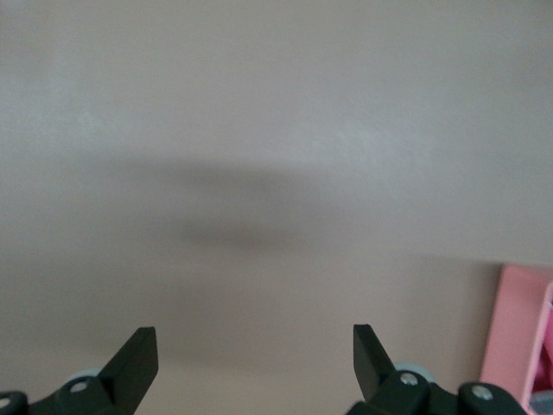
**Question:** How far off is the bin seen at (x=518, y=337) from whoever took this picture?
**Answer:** 0.417 m

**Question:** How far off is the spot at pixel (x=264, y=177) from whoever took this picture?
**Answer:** 0.482 m

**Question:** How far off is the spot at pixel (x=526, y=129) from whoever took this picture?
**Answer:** 0.449 m

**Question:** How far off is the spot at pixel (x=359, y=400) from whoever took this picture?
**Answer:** 0.519 m

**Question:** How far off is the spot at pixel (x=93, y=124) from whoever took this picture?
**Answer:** 0.487 m

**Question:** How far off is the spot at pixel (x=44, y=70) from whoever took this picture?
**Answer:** 0.481 m

